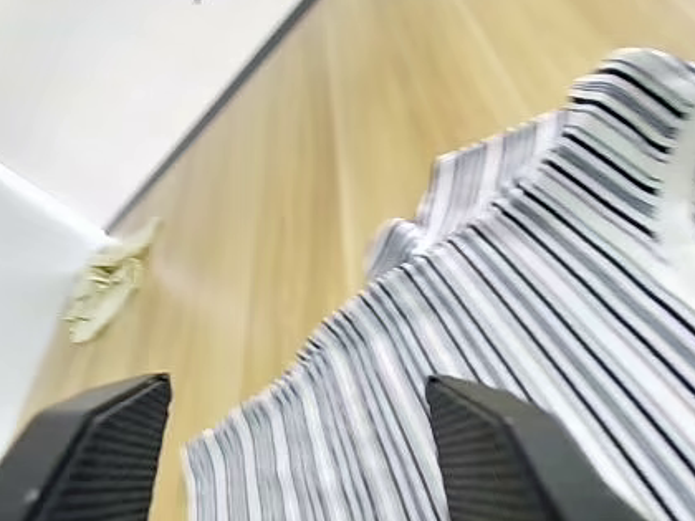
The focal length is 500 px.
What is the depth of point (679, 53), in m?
0.28
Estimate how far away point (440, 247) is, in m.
0.33
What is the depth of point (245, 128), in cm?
71.6
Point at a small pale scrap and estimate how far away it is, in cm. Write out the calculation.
Location: (103, 288)
Opposite edges: (67, 332), (155, 221)
Span in the image = √((155 - 67)² + (332 - 221)²) = 142 px
Physical span ≈ 24.6 cm
Depth = focal length × physical span / span in the image = 500 × 24.6 / 142 = 86.6 cm
